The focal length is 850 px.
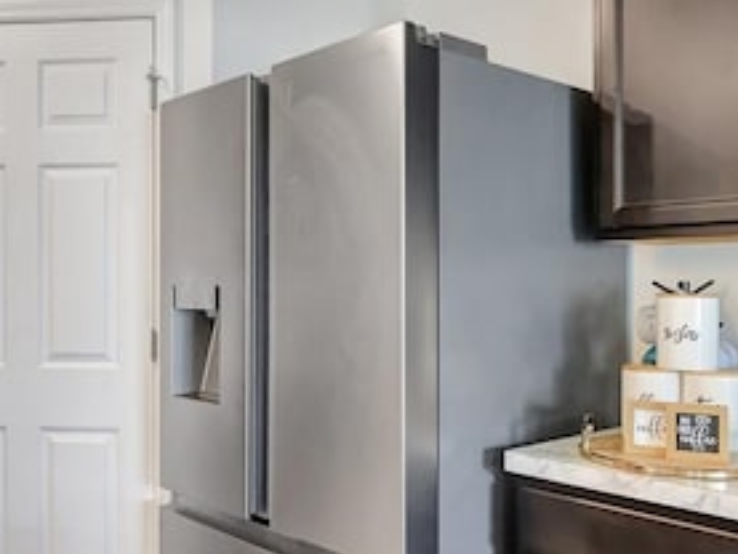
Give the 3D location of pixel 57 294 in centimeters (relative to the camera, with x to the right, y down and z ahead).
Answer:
(-98, 6, 259)

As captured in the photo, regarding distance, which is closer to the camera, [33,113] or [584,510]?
[584,510]

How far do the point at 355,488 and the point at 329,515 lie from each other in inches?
4.2

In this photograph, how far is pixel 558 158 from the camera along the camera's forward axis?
2054mm

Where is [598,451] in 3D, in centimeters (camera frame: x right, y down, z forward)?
(48, 37, 183)

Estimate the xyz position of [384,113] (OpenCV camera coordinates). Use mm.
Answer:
(27, -322, 1711)

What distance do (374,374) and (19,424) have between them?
4.64 feet

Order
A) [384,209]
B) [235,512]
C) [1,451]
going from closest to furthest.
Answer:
1. [384,209]
2. [235,512]
3. [1,451]

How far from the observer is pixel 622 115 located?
2076 millimetres

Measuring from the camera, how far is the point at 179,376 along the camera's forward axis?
2.29 m

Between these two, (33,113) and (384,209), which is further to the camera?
(33,113)

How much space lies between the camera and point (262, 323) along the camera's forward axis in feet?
6.60

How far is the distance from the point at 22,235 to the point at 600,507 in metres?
1.86

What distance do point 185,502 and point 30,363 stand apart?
727 millimetres

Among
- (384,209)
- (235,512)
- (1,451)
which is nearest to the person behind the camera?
(384,209)

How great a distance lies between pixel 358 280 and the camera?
176 cm

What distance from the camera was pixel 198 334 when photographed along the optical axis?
233cm

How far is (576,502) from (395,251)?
629mm

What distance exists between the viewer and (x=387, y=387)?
170 centimetres

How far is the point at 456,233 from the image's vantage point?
1.79 meters

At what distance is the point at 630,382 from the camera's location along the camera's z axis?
1.85 meters

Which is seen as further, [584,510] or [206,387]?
[206,387]

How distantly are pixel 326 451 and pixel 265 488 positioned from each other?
28 cm
